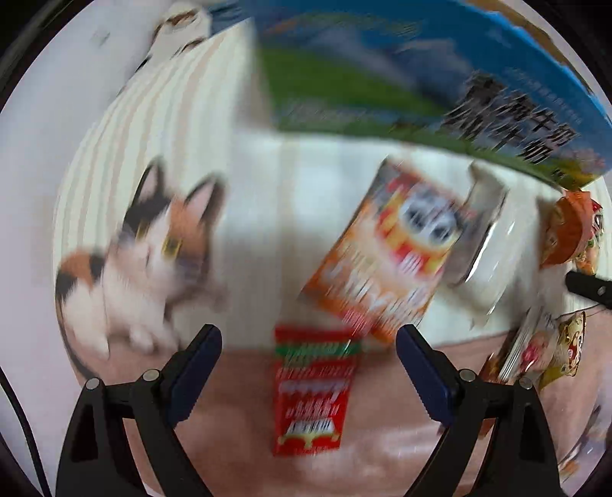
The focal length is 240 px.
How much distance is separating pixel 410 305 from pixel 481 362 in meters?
0.097

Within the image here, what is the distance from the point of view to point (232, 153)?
0.180 metres

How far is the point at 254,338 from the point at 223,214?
10.1cm

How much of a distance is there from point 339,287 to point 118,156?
29.9 cm

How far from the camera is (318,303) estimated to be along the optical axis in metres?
0.163

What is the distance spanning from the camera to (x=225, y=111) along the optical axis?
18.5cm

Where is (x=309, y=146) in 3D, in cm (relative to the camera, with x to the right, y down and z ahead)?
(0.2, -9.1, 17.0)

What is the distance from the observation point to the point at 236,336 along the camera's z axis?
0.175m

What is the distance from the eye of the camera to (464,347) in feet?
0.498

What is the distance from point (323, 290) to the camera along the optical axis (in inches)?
6.36

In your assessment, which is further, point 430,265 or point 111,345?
point 111,345

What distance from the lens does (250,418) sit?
194 mm

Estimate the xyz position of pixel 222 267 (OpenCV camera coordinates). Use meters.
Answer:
(-0.066, 0.004, 0.177)

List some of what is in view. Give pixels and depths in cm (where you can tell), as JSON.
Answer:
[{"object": "tall blue-and-green printed cardboard box", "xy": [383, 77]}, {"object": "printed calico cat", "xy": [153, 260]}, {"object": "orange cat-food pouch", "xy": [386, 264], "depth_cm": 15.4}]

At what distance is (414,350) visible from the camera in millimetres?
89

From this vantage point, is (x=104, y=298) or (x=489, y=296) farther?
(x=104, y=298)

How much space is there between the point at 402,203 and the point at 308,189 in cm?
7.0
